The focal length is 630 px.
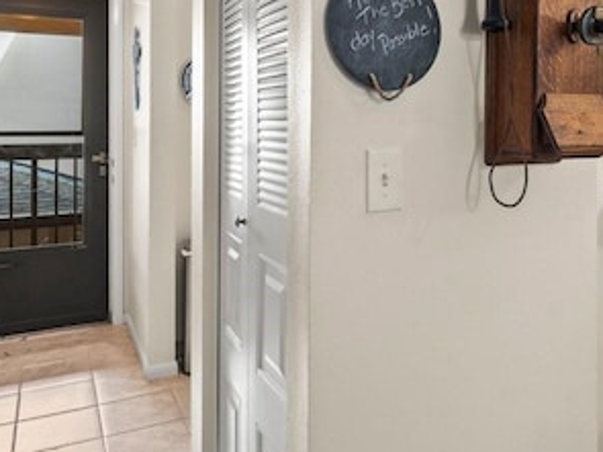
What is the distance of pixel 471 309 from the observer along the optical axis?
142 centimetres

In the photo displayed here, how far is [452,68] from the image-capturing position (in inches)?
52.1

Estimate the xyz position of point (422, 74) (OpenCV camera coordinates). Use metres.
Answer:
(0.26, -0.32, 1.28)

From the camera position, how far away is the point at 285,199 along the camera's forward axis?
1539 mm

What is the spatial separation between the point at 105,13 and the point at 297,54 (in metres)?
3.22

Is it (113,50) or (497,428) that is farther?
(113,50)

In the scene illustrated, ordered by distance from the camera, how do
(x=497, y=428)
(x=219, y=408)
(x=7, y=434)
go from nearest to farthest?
(x=497, y=428)
(x=219, y=408)
(x=7, y=434)

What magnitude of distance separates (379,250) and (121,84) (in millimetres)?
3145

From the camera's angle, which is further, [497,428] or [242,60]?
[242,60]

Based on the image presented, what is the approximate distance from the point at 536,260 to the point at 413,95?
1.71 ft

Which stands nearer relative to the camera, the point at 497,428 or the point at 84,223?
the point at 497,428

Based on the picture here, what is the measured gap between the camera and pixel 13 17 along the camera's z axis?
390 cm

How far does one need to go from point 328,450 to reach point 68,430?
2003 mm

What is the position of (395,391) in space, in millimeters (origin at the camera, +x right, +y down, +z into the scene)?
(206, 339, 1378)

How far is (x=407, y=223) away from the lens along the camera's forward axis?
1.33m

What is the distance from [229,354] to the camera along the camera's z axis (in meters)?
2.16

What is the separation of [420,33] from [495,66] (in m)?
0.20

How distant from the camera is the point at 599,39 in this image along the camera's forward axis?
46.1 inches

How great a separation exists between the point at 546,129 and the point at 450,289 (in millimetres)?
421

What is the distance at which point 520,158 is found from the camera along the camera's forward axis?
4.17 feet

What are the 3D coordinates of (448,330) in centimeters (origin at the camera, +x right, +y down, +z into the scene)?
(33, 22, 141)

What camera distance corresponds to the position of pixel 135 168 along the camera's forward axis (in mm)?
3755

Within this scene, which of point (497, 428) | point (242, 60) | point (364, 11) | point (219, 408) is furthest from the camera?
point (219, 408)
